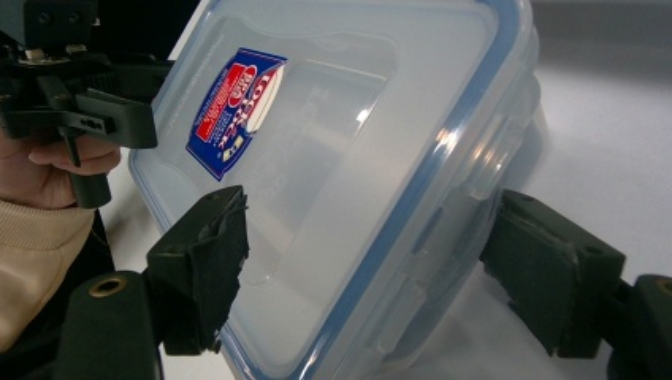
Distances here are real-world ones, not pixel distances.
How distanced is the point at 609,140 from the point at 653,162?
1.4 cm

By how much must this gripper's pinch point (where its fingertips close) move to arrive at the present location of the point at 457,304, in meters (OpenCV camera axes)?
(0.037, 0.037, 0.017)

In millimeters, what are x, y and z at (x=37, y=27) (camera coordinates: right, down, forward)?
(-182, -99, 210)

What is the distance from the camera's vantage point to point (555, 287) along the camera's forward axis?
6.7 centimetres

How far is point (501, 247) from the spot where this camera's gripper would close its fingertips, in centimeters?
4.3

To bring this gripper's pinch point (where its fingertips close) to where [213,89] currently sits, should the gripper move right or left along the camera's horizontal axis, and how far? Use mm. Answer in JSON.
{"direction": "left", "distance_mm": 75}

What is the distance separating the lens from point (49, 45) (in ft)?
0.718

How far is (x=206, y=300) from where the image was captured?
0.073 meters

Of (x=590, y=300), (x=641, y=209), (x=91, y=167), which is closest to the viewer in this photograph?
(x=590, y=300)

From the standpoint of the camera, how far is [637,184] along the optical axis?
0.350 ft

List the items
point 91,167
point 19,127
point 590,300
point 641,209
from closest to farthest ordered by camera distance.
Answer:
point 590,300
point 641,209
point 19,127
point 91,167

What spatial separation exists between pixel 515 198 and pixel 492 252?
0.050 feet

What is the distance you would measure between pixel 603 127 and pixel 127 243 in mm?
377

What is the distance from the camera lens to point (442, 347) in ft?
0.418

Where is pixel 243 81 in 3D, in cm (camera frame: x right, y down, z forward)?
(-4.7, -5.5, 17.4)

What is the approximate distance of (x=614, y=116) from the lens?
11.6cm

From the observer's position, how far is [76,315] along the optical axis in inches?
2.29

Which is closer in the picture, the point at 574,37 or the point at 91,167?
the point at 574,37

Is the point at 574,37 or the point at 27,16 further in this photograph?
the point at 27,16

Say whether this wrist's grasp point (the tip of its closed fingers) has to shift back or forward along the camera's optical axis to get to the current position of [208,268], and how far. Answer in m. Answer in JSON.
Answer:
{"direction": "back", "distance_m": 0.040}

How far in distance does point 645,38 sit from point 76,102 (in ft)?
0.823

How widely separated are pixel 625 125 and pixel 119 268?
0.387m

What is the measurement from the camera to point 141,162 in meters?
0.202

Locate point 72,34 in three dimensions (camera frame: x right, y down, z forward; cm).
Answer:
(-17.5, -10.3, 22.7)

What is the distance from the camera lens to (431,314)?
131 millimetres

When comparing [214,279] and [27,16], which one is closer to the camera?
[214,279]

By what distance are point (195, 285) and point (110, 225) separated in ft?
1.265
